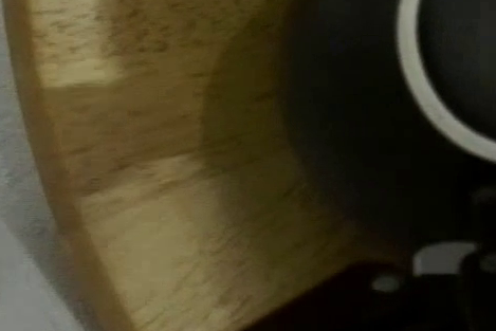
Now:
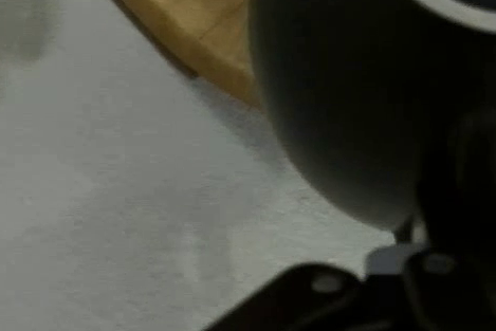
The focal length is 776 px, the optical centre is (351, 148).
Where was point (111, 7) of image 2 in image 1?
out of view
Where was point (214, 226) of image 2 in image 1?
out of view
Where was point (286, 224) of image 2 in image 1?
out of view
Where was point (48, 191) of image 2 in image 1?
out of view
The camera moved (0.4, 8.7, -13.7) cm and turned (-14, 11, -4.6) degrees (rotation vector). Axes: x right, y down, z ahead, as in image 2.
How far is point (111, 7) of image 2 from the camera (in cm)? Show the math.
Match in image 1: out of view, so can't triangulate
Estimated depth ≈ 36.6 cm
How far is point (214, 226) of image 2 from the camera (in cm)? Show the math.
Match in image 1: out of view, so can't triangulate
Estimated depth ≈ 37.6 cm
